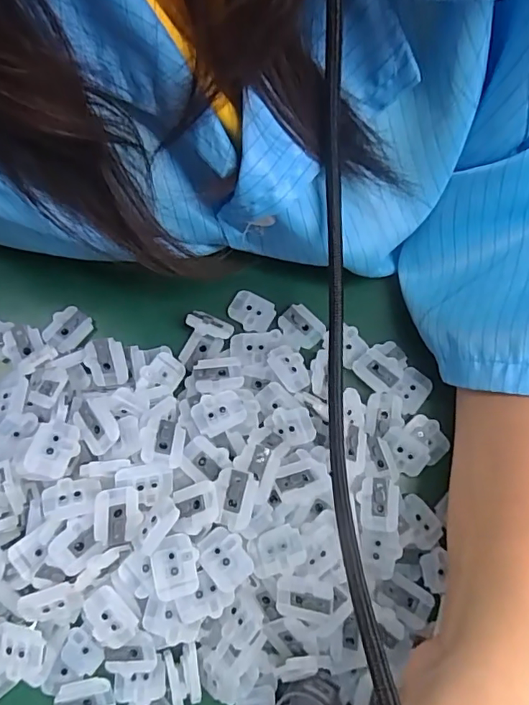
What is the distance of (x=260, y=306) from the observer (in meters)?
0.249

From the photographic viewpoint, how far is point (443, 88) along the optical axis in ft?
0.587

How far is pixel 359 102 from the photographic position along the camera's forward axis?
189mm

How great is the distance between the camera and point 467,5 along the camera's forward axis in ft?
0.508

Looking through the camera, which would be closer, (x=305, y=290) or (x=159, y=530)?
(x=159, y=530)

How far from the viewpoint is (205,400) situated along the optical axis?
219 millimetres

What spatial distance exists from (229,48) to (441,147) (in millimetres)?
86

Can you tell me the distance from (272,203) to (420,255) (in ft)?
0.279

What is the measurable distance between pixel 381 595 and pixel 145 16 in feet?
0.749

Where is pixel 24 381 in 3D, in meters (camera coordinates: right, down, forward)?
(-0.102, 0.012, 0.218)

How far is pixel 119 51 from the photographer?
0.170 metres

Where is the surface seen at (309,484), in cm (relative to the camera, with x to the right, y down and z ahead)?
(1.8, 5.2, 20.3)

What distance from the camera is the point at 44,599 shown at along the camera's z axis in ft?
0.617

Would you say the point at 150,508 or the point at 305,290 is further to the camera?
the point at 305,290

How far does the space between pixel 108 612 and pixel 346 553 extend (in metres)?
0.095

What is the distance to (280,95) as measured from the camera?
18.1cm

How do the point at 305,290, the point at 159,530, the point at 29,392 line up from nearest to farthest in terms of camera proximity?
1. the point at 159,530
2. the point at 29,392
3. the point at 305,290

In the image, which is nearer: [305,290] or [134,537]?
[134,537]

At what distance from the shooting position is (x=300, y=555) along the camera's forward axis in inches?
7.60

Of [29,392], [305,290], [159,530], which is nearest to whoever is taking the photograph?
[159,530]

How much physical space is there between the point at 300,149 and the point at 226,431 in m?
0.114

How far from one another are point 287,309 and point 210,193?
0.067 metres

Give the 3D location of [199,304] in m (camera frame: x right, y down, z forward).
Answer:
(-0.032, -0.024, 0.254)
